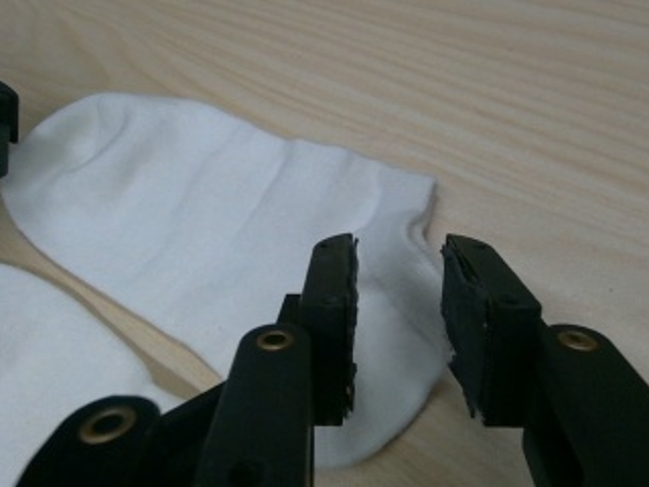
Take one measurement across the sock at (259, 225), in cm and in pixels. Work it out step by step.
True size ~ 8.2 cm
Edges: (174, 335), (321, 147)
Size in pixels = sqrt((321 - 174)**2 + (335 - 147)**2) = 239 px
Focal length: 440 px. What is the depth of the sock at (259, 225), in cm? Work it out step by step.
Depth = focal length * true size / size in pixels = 440 * 8.2 / 239 = 15.1 cm
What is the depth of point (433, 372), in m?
0.124
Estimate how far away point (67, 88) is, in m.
0.202
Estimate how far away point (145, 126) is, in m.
0.184
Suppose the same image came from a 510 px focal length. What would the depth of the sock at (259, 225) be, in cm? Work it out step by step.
Depth = focal length * true size / size in pixels = 510 * 8.2 / 239 = 17.5 cm
